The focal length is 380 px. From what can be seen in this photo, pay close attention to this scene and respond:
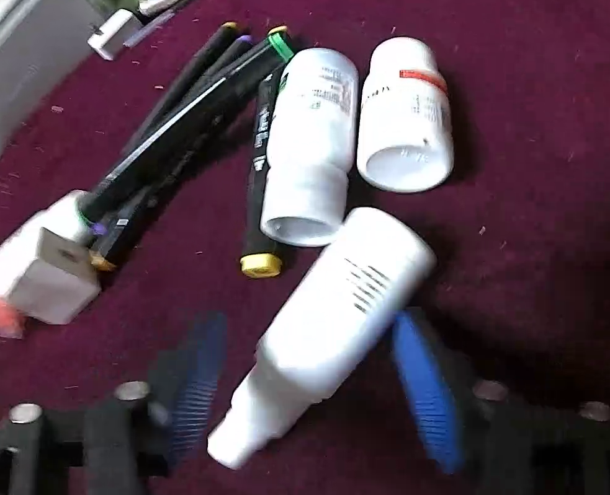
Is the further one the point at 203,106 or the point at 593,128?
the point at 203,106

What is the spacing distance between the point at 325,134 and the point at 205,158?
82 millimetres

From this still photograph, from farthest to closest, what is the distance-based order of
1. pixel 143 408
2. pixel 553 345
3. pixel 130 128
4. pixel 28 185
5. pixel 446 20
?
pixel 28 185
pixel 130 128
pixel 446 20
pixel 553 345
pixel 143 408

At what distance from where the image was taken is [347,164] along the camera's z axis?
0.14 meters

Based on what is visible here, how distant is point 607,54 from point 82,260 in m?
0.28

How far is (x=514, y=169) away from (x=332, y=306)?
86 mm

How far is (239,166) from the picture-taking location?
17.8cm

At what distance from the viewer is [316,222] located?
13.2 cm

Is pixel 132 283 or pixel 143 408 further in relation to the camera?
pixel 132 283

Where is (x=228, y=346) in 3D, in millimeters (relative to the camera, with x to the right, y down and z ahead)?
(-30, 39, 146)

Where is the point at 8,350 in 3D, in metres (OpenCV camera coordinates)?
(-0.214, 0.079, 0.209)

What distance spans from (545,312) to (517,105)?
0.09 meters

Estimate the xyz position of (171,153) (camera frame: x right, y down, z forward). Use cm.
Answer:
(-6.6, -4.6, 17.7)

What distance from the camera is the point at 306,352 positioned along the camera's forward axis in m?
0.11

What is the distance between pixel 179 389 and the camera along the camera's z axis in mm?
77

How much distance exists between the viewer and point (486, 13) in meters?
0.15

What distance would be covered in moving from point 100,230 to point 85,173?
0.09 m

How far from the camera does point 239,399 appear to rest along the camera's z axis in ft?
0.37

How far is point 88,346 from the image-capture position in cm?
17.7

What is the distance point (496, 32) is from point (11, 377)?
362mm

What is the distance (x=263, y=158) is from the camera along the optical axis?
14.8 cm

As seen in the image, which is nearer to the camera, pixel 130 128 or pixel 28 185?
pixel 130 128

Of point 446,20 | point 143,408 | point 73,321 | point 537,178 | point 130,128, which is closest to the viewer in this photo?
point 143,408
